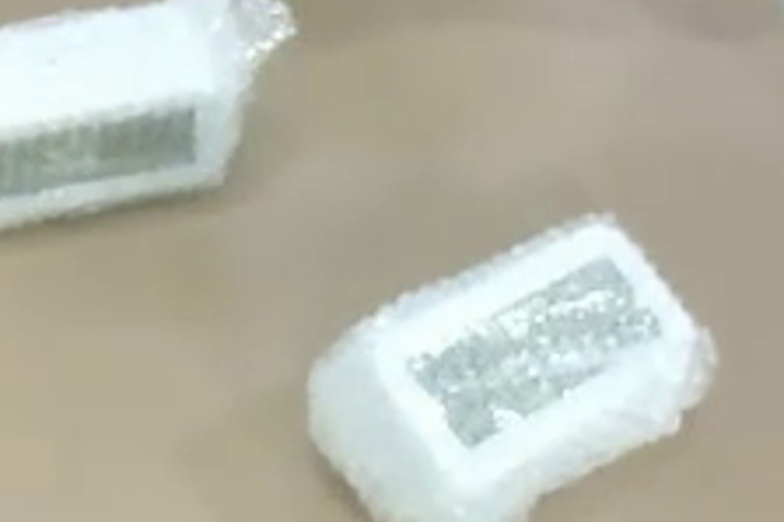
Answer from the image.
Question: If the goal is to get the long wrapped clock seen at (54,110) farther from the photo's vertical midline, should I tap its right or left side? Return JSON.
Answer: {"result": "right"}

Question: Left or right: which direction should I push the squat wrapped clock seen at (516,369) to widen its gap from the photo's centre line? Return JSON.
Answer: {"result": "right"}

Question: Which way must the camera pan, left or right, for the squat wrapped clock seen at (516,369) to arrive at the middle of the frame? Return JSON.
Answer: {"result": "right"}

